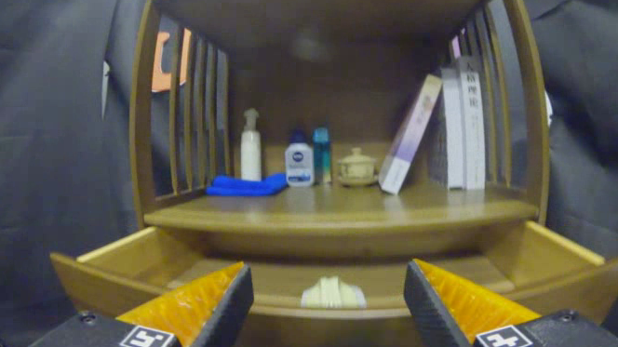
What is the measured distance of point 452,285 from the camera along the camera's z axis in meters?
0.11

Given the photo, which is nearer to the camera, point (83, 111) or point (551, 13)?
point (551, 13)

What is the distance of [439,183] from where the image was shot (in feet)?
1.78

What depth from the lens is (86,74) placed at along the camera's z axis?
37.47 inches

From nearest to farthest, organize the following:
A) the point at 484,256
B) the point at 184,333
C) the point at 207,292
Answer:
the point at 184,333, the point at 207,292, the point at 484,256

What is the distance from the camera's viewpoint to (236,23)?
0.49 meters

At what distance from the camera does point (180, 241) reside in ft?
1.40

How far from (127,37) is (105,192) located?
80.4 cm

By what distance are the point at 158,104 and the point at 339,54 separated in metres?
0.80

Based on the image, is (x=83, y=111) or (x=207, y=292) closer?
(x=207, y=292)

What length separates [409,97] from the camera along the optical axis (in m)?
0.63

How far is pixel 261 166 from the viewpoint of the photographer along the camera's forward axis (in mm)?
675

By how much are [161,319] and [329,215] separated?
0.32 meters

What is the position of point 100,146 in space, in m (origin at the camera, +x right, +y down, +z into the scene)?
(-0.923, -0.108, 1.071)

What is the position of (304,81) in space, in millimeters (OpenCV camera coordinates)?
(-12, -244, 665)

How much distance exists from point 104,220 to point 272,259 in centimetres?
102.6

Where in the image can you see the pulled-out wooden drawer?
[326,330]

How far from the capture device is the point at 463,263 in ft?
1.29
